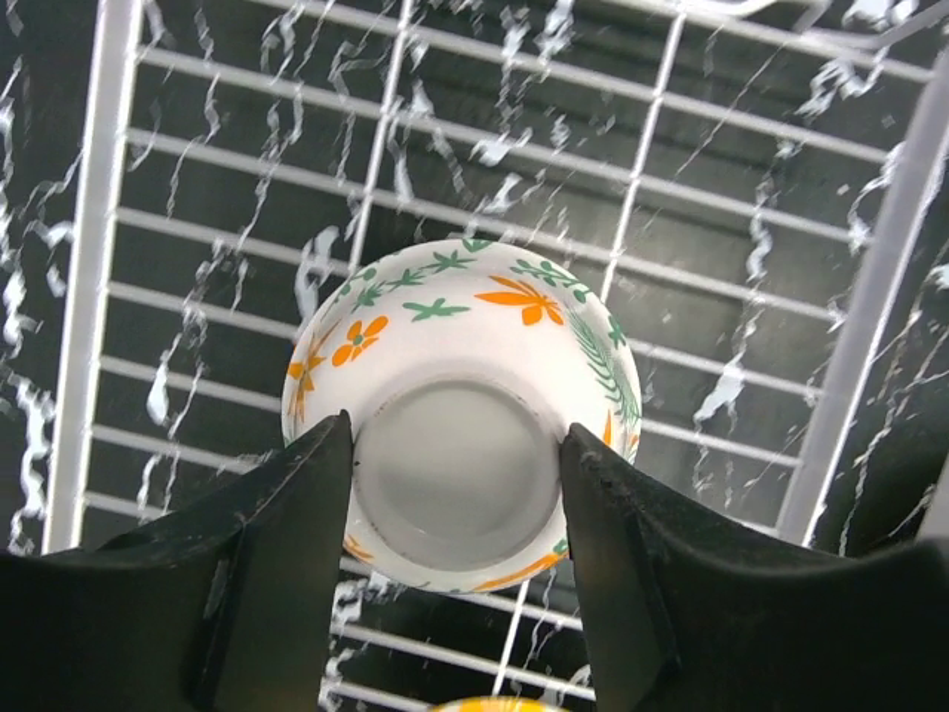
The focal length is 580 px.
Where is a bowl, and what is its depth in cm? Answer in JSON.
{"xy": [463, 352], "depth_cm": 13.6}
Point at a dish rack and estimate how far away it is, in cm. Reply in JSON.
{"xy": [650, 178], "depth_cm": 23.0}
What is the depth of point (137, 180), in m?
0.238
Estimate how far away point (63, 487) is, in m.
0.262
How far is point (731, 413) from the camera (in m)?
0.244
